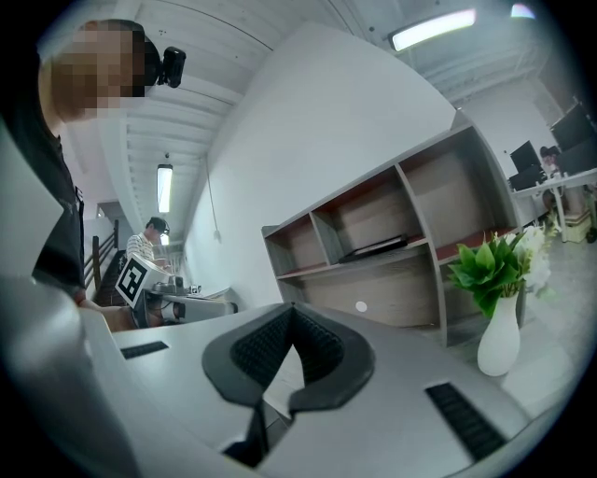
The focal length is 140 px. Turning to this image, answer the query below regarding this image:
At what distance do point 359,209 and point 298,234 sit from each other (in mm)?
330

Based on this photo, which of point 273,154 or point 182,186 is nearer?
point 273,154

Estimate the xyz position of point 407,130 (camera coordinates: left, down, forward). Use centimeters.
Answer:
(-38.4, -36.9, 34.5)

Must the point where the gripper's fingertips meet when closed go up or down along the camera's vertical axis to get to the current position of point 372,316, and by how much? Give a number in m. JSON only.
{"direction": "down", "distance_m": 0.285}

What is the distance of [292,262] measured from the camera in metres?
0.760

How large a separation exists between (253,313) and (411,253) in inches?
19.92

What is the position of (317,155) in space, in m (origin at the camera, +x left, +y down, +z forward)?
(-0.098, -0.378, 0.603)

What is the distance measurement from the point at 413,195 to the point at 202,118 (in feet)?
6.925

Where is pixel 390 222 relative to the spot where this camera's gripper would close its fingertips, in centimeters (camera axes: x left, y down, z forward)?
(-33.3, -10.0, 33.1)

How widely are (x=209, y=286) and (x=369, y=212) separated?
8.248 ft

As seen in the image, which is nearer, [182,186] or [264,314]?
[264,314]

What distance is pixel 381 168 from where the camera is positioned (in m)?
0.326

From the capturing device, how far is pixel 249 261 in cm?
109.7

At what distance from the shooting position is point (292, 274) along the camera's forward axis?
60.9 cm

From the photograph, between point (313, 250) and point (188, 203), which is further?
point (188, 203)

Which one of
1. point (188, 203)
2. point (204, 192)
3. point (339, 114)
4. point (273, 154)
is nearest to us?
point (339, 114)

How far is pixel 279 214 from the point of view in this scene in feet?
2.664

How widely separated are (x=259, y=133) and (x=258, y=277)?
3.538ft

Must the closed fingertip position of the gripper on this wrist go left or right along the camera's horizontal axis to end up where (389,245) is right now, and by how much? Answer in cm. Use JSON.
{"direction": "right", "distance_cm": 24.9}

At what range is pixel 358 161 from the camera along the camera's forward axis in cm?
48.5

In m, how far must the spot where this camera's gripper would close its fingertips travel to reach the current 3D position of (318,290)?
0.616

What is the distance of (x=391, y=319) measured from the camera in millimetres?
449

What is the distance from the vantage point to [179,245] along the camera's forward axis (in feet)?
11.756

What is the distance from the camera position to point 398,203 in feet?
1.349

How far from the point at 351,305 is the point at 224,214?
1361mm

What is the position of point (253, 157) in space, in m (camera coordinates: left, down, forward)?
(0.321, -0.584, 0.939)

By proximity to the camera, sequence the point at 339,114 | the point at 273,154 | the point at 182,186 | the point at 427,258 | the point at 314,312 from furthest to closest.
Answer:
the point at 182,186
the point at 273,154
the point at 339,114
the point at 427,258
the point at 314,312
